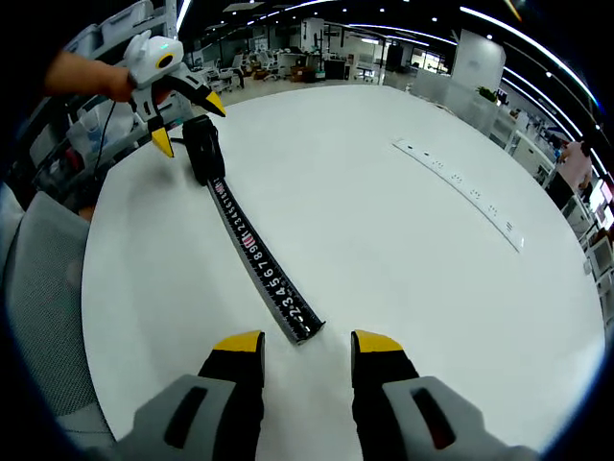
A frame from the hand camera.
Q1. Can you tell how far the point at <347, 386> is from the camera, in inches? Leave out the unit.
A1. 5

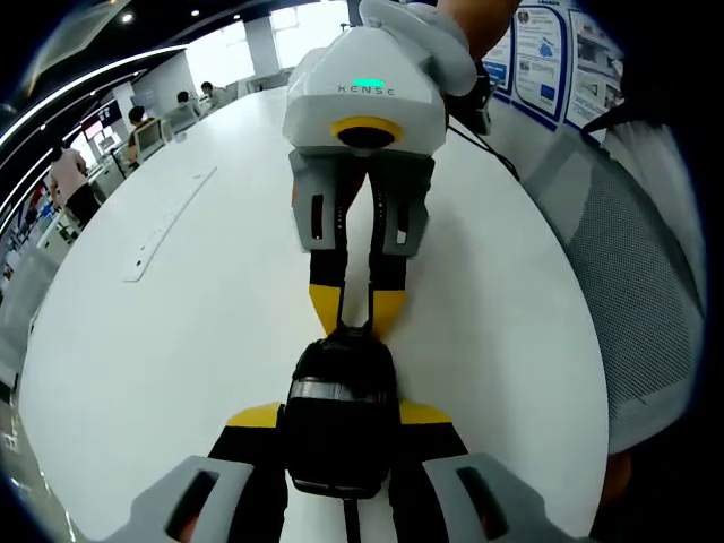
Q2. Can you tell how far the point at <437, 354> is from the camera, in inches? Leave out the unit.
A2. 7

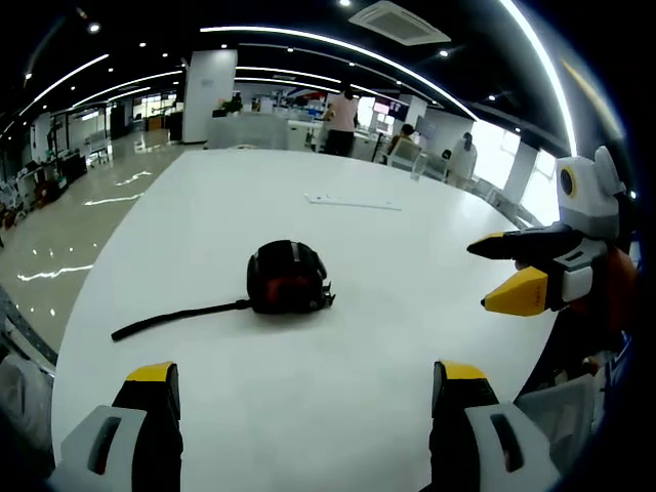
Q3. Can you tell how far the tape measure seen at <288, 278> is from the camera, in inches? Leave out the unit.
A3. 8

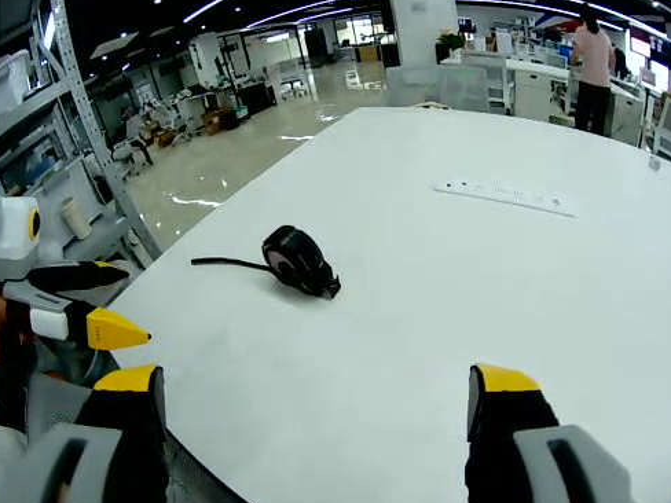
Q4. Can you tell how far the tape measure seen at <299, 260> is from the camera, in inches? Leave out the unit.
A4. 14

